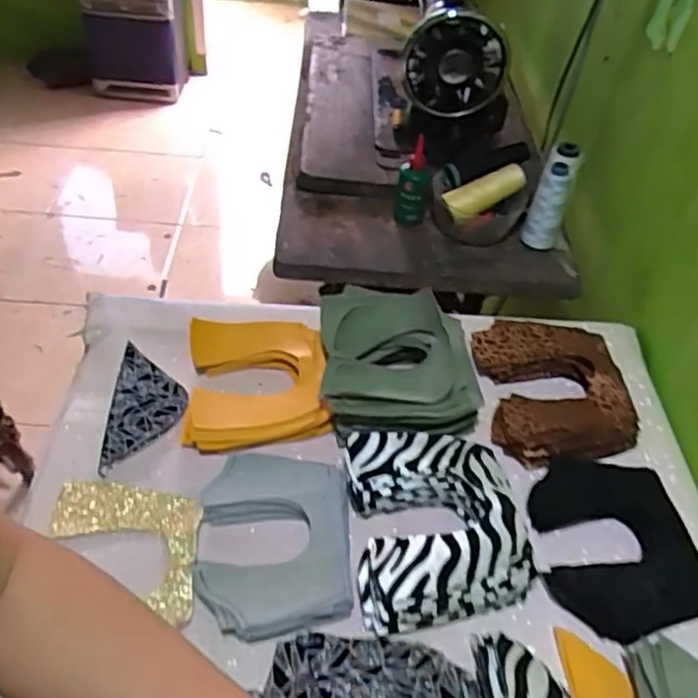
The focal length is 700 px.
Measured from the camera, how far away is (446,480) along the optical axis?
23.74 inches

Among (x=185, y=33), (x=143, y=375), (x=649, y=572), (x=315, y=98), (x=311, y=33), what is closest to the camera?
(x=649, y=572)

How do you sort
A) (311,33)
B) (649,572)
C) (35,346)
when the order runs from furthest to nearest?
(35,346) → (311,33) → (649,572)

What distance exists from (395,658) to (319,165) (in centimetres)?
69.1

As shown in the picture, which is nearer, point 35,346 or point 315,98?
point 315,98

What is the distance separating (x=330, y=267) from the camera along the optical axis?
0.868 metres

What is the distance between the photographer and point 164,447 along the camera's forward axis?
0.643 metres

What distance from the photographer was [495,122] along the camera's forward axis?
955 millimetres

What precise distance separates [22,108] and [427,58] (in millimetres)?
1973

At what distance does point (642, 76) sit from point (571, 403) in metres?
0.421

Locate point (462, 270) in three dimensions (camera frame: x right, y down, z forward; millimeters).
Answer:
(140, -96, 856)

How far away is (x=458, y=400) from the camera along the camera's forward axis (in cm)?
64.2

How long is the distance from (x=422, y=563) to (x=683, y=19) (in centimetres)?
64.2

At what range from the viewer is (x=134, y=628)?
13.30 inches

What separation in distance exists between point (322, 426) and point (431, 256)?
31.7 cm

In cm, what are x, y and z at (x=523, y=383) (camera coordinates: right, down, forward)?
(18.4, 3.7, 73.7)

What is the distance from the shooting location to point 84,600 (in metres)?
0.337

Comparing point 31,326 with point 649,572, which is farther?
point 31,326

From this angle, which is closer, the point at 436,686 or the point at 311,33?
the point at 436,686

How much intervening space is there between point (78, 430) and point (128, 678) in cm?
37.9

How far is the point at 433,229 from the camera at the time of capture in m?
0.942

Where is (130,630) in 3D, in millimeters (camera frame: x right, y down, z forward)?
(-106, 136, 337)

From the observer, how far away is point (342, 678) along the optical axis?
48.5 centimetres
